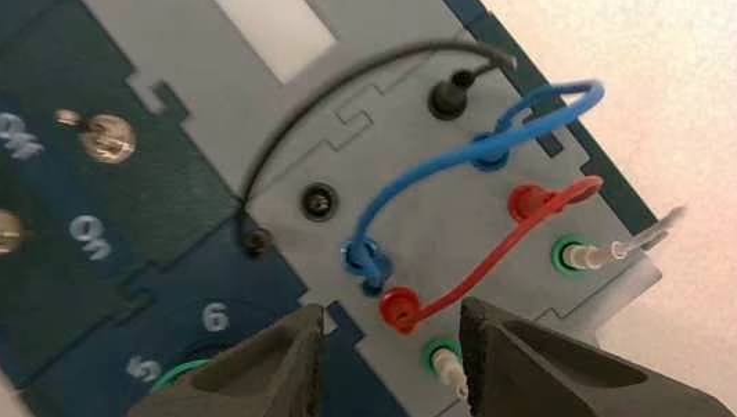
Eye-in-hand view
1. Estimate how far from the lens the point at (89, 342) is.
About 21.1 centimeters.
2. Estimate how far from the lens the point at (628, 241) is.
About 20.5 centimeters.
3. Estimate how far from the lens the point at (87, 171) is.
About 21.3 centimeters.
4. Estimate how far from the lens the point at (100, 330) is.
About 21.1 centimeters.
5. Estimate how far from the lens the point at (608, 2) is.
About 29.5 centimeters.
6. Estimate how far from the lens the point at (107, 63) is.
About 21.3 centimeters.
